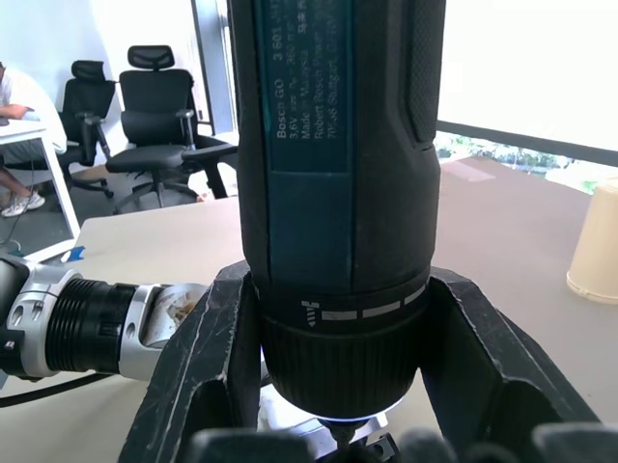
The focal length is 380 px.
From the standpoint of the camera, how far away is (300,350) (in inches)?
2.91

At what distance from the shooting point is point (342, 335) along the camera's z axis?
0.228 feet

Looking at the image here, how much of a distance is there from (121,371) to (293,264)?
8.55 inches

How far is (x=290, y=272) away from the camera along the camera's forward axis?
6.8 cm

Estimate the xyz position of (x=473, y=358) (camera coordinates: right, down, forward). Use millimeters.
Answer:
(27, 22, 62)

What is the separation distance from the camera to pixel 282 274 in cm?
6.8

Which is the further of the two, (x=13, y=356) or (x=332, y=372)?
(x=13, y=356)

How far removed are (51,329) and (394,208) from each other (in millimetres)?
243

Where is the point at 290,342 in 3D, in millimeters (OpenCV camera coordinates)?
(-4, 23, 74)

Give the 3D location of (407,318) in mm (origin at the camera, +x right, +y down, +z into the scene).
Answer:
(19, 18, 73)

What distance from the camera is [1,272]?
22.0cm

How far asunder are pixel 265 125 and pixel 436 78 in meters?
0.030

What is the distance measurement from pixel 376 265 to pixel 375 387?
0.096ft

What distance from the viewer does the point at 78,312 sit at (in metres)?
0.230

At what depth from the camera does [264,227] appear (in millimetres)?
67

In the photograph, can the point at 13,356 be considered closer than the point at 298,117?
No

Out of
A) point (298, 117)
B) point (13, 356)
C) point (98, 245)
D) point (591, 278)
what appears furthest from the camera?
point (98, 245)

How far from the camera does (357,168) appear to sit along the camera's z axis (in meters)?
0.060

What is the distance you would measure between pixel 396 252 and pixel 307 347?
0.025 meters

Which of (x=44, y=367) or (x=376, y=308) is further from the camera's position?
(x=44, y=367)

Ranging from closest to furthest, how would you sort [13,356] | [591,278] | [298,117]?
[298,117] < [13,356] < [591,278]

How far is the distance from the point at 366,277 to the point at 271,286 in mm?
18

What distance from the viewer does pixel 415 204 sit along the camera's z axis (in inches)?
2.53
